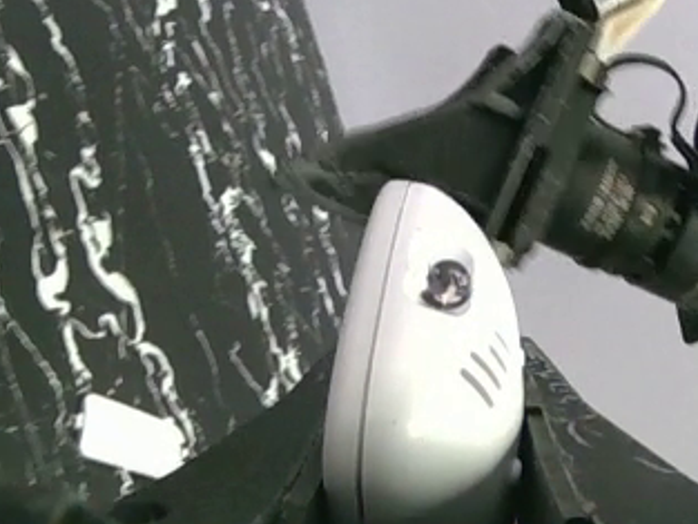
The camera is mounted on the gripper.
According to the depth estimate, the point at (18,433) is 35.0 centimeters from the camera.
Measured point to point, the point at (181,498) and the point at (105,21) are 44.9 centimeters apart.
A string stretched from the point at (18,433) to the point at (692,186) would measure 28.3 centimeters.
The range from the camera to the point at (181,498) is 7.9 centimeters.
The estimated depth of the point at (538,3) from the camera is 79.1 centimeters.
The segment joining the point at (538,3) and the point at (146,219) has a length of 48.2 centimeters.
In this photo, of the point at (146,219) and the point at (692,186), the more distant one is the point at (146,219).
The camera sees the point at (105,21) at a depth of 48.5 centimeters.
